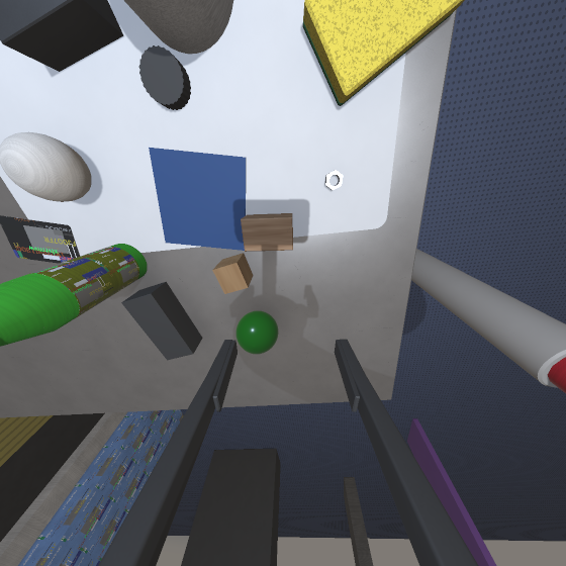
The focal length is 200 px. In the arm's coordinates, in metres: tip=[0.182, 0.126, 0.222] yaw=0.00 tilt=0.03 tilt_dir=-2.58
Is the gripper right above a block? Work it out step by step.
Block: pixel (268, 231)
Where the gripper would land: (288, 263)
Gap right in the picture ≈ -0.020 m
Gap up in the picture ≈ 0.048 m
Picture right, in the arm's axes = (cos(yaw), sin(yaw)) = (cos(0.00), sin(0.00)) = (1.000, 0.000)
Picture up, in the arm's axes = (-sin(yaw), cos(yaw)) = (0.000, 1.000)
Move = gap right × picture right + gap up × picture up = -0.020 × (1.000, 0.000) + 0.048 × (0.000, 1.000) = (-0.020, 0.048) m
Goal = tip + move = (0.182, 0.126) + (-0.020, 0.048) = (0.162, 0.174) m
Length of the move = √((-0.020)² + 0.048²) = 0.052 m
Lined up (within 0.02 m)? 0.052 ≥ 0.02, so no
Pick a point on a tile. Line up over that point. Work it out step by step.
Tile: pixel (200, 197)
Where the gripper would land: (288, 263)
Gap right in the picture ≈ -0.098 m
Gap up in the picture ≈ 0.078 m
Picture right, in the arm's axes = (cos(yaw), sin(yaw)) = (cos(0.00), sin(0.00)) = (1.000, 0.000)
Picture up, in the arm's axes = (-sin(yaw), cos(yaw)) = (0.000, 1.000)
Move = gap right × picture right + gap up × picture up = -0.098 × (1.000, 0.000) + 0.078 × (0.000, 1.000) = (-0.098, 0.078) m
Goal = tip + move = (0.182, 0.126) + (-0.098, 0.078) = (0.084, 0.204) m
Length of the move = √((-0.098)² + 0.078²) = 0.125 m
Lined up already (within 0.02 m)? 0.125 ≥ 0.02, so no
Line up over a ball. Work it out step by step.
Ball: pixel (257, 332)
Where the gripper would land: (288, 263)
Gap right in the picture ≈ -0.037 m
Gap up in the picture ≈ -0.069 m
Picture right, in the arm's axes = (cos(yaw), sin(yaw)) = (cos(0.00), sin(0.00)) = (1.000, 0.000)
Picture up, in the arm's axes = (-sin(yaw), cos(yaw)) = (0.000, 1.000)
Move = gap right × picture right + gap up × picture up = -0.037 × (1.000, 0.000) + (-0.069) × (0.000, 1.000) = (-0.037, -0.069) m
Goal = tip + move = (0.182, 0.126) + (-0.037, -0.069) = (0.145, 0.057) m
Length of the move = √((-0.037)² + (-0.069)²) = 0.078 m
Lined up already (within 0.02 m)? 0.078 ≥ 0.02, so no
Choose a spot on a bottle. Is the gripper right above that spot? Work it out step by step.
Bottle: pixel (65, 291)
Where the gripper would land: (288, 263)
Gap right in the picture ≈ -0.187 m
Gap up in the picture ≈ 0.011 m (measured in the arm's xy plane; from this camera angle, the point appears below the landing spot)
Picture right, in the arm's axes = (cos(yaw), sin(yaw)) = (cos(0.00), sin(0.00)) = (1.000, 0.000)
Picture up, in the arm's axes = (-sin(yaw), cos(yaw)) = (0.000, 1.000)
Move = gap right × picture right + gap up × picture up = -0.187 × (1.000, 0.000) + 0.011 × (0.000, 1.000) = (-0.187, 0.011) m
Goal = tip + move = (0.182, 0.126) + (-0.187, 0.011) = (-0.005, 0.137) m
Length of the move = √((-0.187)² + 0.011²) = 0.187 m
Lined up (within 0.02 m)? 0.187 ≥ 0.02, so no
